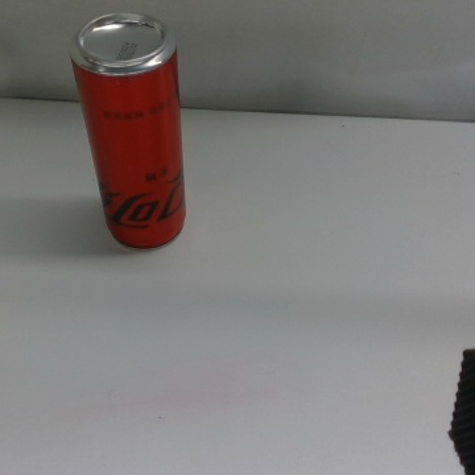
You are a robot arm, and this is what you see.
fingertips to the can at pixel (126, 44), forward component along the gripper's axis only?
9.3in.

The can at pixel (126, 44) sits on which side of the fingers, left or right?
Left.

